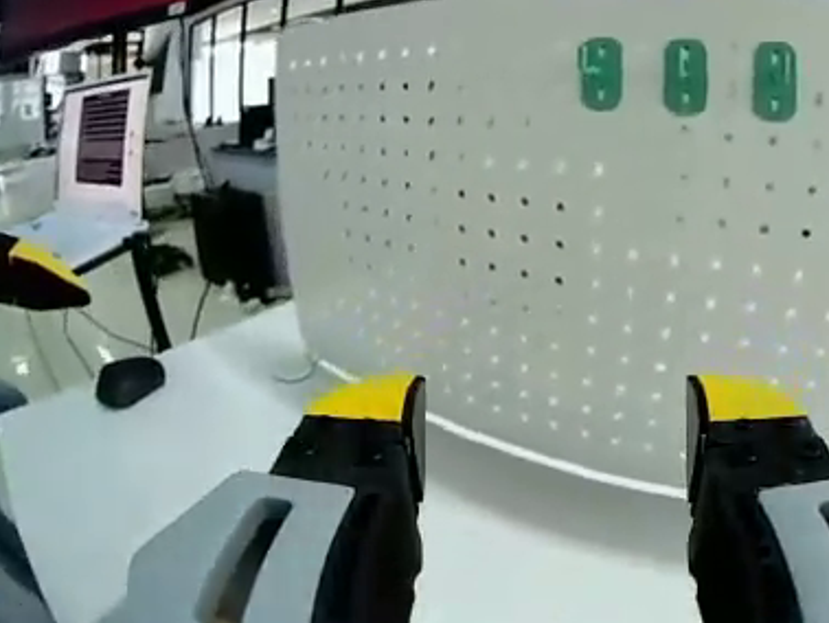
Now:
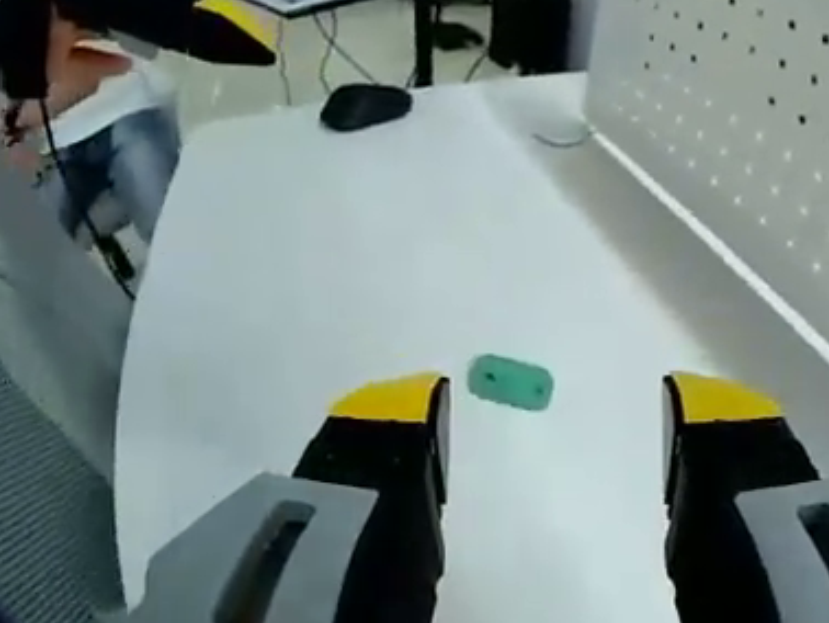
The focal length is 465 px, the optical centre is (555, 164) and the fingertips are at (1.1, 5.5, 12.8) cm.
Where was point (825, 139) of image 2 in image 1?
[518, 308]
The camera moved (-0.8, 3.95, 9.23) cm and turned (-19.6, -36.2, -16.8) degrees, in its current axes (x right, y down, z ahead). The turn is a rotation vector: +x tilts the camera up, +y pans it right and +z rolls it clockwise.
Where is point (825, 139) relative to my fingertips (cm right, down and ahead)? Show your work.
Same point in image 1: (518, 308)
Lens distortion: too large to triangulate
Depth by eye ≈ 23.7 cm
Right of the camera ≈ 15.7 cm
Down from the camera ≈ -1.5 cm
From the fingertips = (right, down, depth) - fingertips = (15.7, -1.5, 23.7) - (1.1, 5.5, 12.8) = (14.6, -7.0, 10.9) cm
Between the fingers? no
